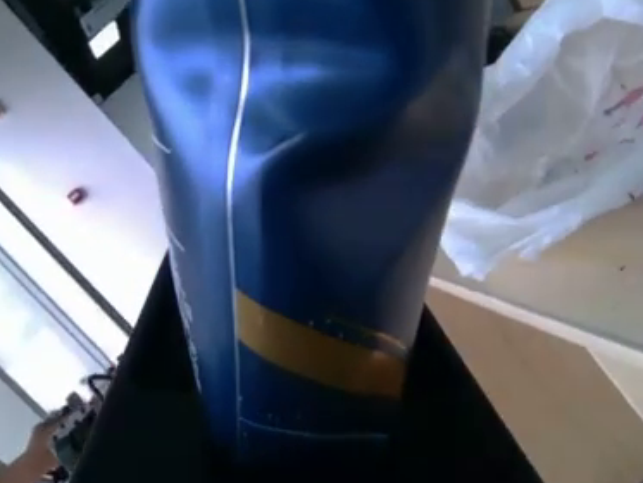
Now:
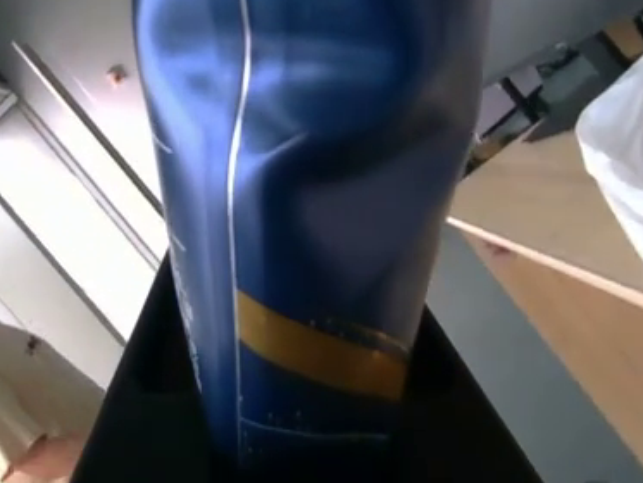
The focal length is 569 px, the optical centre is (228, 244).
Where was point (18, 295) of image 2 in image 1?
out of view
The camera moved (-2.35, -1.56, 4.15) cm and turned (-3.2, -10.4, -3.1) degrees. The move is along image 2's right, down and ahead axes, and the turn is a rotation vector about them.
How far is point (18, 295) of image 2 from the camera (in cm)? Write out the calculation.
Same point in image 1: out of view, so can't triangulate
Depth ~ 222.4 cm
